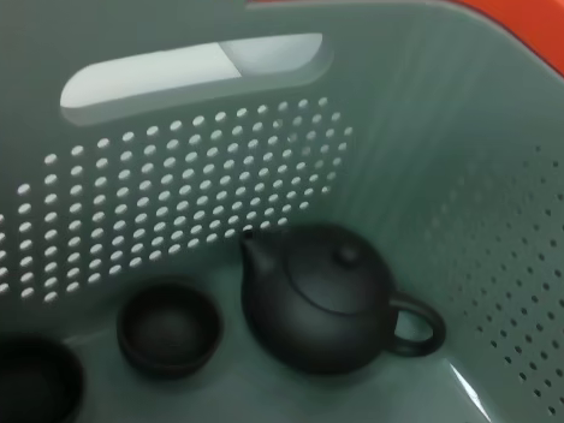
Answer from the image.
Compare the depth of the black teapot at pixel (315, 302) and the spot at (116, 1); which is closer to the camera?

The spot at (116, 1)

Which one is more in the foreground, the spot at (3, 224) or the bin at pixel (202, 170)?

The spot at (3, 224)

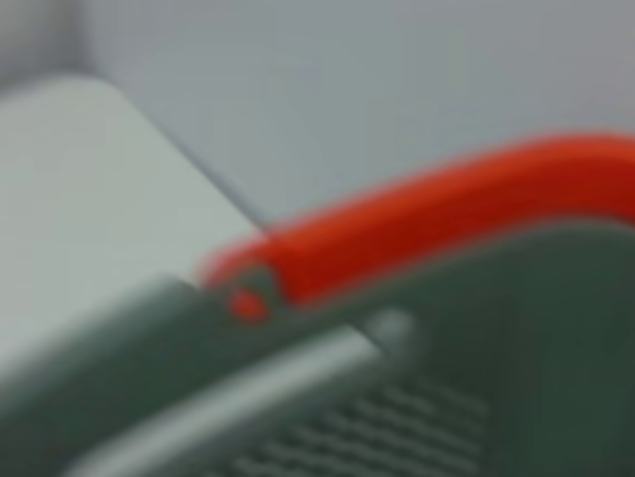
Compare the depth of the spot at (73, 212) and the spot at (462, 291); which is closer to the camera?

The spot at (462, 291)

Which one is more in the foreground, the spot at (541, 300) or the spot at (106, 280)?

The spot at (541, 300)

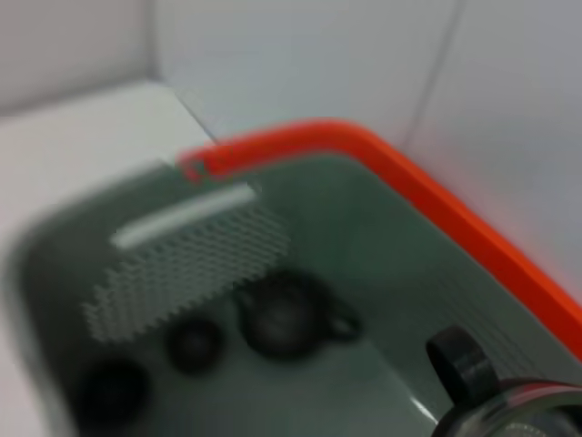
Compare the depth of the spot at (357, 373) and the spot at (39, 143); which is closer to the camera?

The spot at (357, 373)

